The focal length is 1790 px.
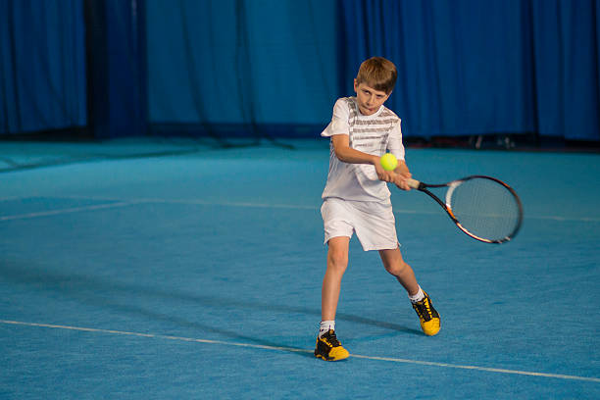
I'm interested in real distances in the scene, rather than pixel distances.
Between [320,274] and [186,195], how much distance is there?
6693 mm

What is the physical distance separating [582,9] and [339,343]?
16689 mm

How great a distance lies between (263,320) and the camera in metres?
7.60

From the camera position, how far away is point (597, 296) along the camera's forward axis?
8180 mm

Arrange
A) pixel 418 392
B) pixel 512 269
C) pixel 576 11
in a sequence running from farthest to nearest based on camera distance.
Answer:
pixel 576 11 > pixel 512 269 > pixel 418 392

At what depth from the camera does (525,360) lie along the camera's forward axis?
6.39 m

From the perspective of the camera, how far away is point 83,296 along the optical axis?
28.0ft

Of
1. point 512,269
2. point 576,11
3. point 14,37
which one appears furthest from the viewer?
point 14,37

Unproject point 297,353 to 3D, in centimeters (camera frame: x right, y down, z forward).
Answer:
(-1, 57, 665)

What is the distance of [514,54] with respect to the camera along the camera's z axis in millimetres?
23891

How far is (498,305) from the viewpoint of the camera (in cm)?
795

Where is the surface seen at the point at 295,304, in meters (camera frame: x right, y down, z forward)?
(-0.02, 0.47, 8.09)

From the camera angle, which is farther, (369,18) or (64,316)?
(369,18)

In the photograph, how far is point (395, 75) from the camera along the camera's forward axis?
6508mm

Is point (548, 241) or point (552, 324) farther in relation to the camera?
point (548, 241)

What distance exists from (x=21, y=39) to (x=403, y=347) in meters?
22.1

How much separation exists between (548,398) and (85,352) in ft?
6.42

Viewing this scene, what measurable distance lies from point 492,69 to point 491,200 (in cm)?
1754

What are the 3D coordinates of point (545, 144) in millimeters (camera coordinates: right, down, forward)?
(3304, -745, 24062)

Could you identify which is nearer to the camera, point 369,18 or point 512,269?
point 512,269

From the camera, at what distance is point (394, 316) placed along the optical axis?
7680mm

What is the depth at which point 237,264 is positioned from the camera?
9914mm

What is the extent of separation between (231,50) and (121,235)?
1707 cm
